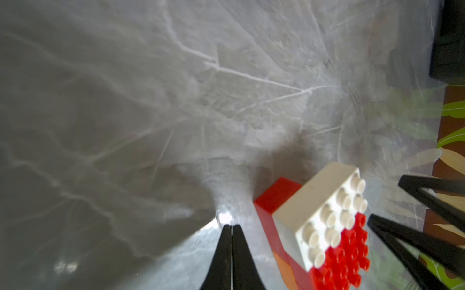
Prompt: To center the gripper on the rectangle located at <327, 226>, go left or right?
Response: right

